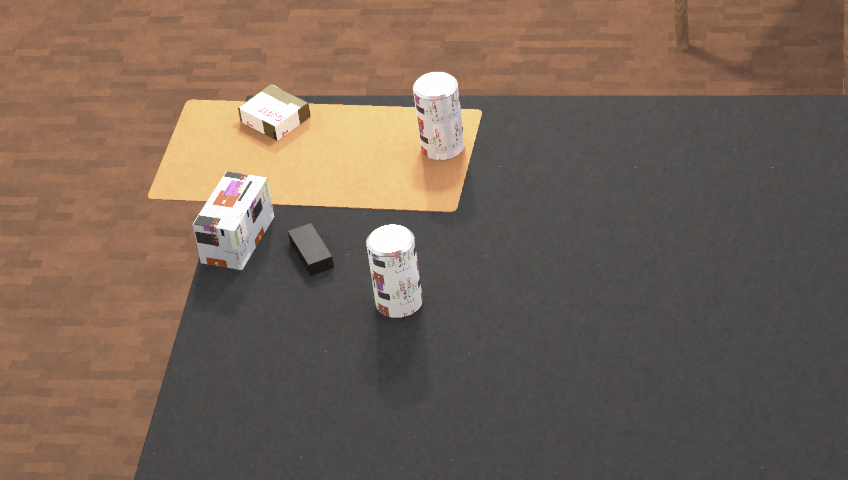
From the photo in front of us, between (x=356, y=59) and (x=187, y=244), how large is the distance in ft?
2.12

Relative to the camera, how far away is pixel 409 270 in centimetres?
333.1

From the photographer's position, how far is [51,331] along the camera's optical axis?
4.60 m

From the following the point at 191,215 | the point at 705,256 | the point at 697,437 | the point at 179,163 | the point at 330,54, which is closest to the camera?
the point at 697,437

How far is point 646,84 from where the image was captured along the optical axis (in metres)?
4.99

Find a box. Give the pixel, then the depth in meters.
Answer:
(274, 112), 3.715 meters

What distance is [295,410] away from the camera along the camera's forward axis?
10.715ft

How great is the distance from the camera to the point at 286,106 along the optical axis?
12.217 feet

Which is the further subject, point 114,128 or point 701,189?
point 114,128

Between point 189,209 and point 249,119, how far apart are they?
3.710 feet

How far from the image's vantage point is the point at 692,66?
197.72 inches

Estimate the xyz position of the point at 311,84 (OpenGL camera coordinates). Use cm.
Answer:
(-23.6, 32.6, -510.7)

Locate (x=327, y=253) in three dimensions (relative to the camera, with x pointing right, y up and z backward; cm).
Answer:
(-13.7, -1.9, -346.8)

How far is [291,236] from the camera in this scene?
3504mm

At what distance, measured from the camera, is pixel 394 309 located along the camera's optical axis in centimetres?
336.7

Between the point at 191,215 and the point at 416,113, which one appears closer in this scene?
the point at 416,113

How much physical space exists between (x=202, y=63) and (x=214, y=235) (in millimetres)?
1786

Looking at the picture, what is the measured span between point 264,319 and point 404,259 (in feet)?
0.77
